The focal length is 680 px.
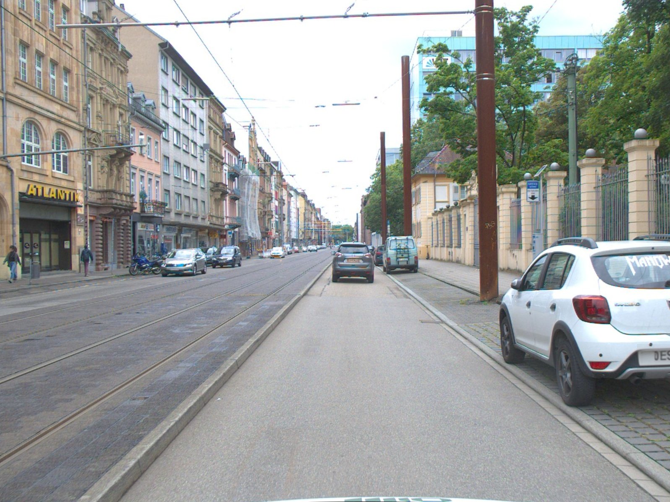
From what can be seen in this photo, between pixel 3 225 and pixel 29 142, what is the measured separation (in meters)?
6.54

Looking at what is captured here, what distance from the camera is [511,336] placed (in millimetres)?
9136

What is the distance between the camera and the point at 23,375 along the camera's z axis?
7.87 m

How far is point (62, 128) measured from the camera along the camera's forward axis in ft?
129

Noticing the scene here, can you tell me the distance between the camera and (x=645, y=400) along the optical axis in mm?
6569

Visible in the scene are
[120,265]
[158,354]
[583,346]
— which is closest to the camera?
[583,346]

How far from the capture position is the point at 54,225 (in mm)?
40512

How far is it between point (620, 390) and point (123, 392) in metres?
5.14

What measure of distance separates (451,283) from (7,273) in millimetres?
21370

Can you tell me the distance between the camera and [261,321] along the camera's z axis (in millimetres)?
13027

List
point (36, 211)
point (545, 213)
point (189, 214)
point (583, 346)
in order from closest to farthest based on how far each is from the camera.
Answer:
point (583, 346) → point (545, 213) → point (36, 211) → point (189, 214)

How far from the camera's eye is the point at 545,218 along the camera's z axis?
87.4 feet

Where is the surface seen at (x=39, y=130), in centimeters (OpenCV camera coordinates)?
(-1571, -614, 3665)

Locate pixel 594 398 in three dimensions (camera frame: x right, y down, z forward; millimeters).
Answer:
(2631, 1425, 6768)

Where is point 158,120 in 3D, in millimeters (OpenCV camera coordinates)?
(-15395, -10855, 59649)

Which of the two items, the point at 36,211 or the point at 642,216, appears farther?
the point at 36,211

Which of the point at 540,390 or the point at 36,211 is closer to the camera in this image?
the point at 540,390

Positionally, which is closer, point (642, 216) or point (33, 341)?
point (33, 341)

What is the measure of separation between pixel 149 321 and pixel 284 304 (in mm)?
3884

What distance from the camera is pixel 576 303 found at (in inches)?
256

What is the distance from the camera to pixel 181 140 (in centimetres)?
6752

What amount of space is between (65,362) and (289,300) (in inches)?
374

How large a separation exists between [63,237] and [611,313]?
1559 inches
